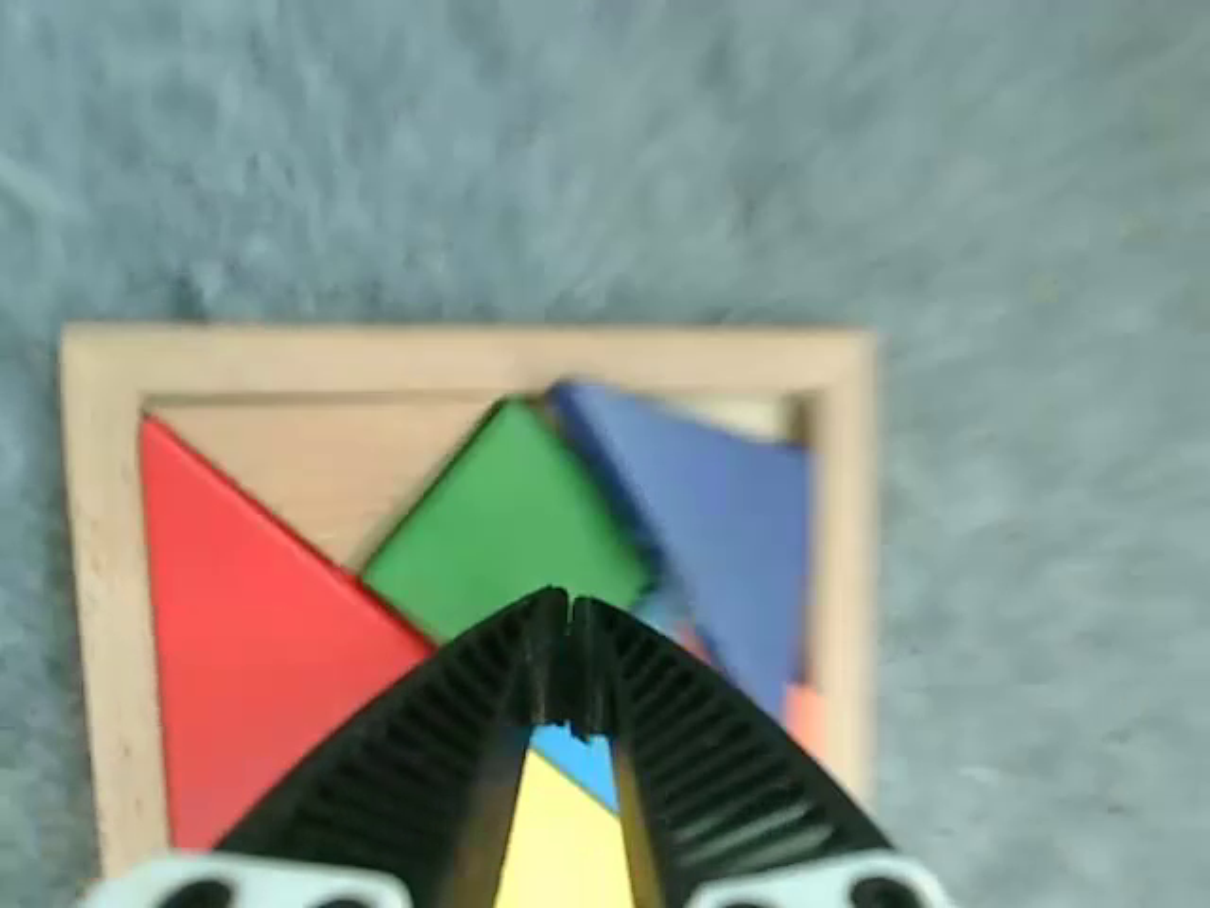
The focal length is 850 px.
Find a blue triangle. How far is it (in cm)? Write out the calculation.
Pixel: (711, 496)
Endpoints: (658, 557), (807, 459)
Size in the image = sqrt((807 - 658)^2 + (557 - 459)^2) = 178 px
True size ≈ 3.2 cm
Depth = focal length * true size / size in the image = 850 * 3.2 / 178 = 15.3 cm
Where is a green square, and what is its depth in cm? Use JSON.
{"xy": [515, 521], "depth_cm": 13.8}
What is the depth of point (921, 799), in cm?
17.1
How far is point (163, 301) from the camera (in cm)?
12.9
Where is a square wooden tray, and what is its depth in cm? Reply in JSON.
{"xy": [275, 401], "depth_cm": 13.2}
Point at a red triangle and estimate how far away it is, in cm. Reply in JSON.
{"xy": [278, 647], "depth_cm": 12.9}
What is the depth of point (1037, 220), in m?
0.166
